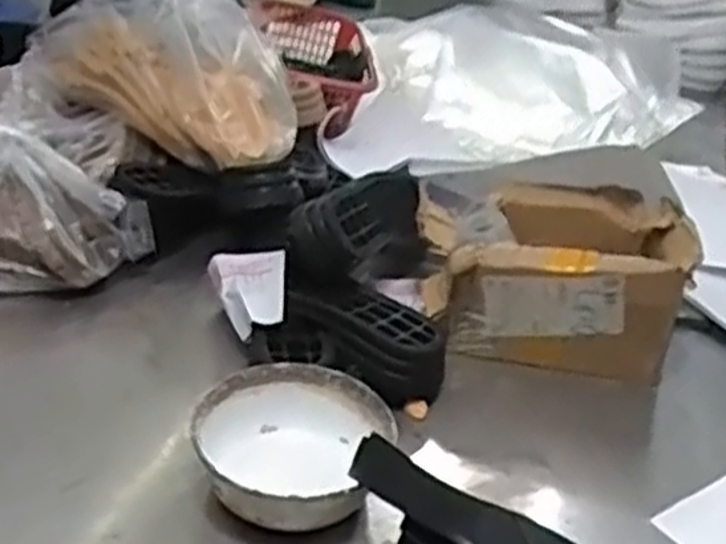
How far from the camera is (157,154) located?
1181mm

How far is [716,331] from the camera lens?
3.271 feet

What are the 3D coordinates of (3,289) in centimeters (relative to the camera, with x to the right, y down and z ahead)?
(-37.7, 1.9, 96.4)

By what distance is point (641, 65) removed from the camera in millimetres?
1590

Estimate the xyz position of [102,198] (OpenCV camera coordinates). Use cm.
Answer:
(-26.6, -7.5, 94.4)

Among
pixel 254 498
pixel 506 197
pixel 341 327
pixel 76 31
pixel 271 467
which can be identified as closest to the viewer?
pixel 254 498

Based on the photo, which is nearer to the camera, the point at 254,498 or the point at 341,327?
the point at 254,498

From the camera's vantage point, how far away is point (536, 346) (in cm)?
89.9

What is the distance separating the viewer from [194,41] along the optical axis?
1.18 metres

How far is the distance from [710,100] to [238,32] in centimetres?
86.0

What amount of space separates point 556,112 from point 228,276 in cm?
76.6

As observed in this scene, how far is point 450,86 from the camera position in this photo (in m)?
1.54

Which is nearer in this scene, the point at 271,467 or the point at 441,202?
the point at 271,467

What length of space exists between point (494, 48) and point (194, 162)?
68.4 cm

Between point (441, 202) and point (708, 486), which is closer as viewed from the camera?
point (708, 486)

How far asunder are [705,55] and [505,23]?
1.152ft

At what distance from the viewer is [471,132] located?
1.40m

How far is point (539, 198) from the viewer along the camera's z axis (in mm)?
970

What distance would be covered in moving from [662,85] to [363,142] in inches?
19.94

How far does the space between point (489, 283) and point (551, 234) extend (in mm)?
141

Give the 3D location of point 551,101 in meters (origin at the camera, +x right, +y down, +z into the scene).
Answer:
(0.301, -0.273, 1.504)

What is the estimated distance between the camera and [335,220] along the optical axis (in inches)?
34.44

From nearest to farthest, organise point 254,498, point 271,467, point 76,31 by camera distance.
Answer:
point 254,498 < point 271,467 < point 76,31
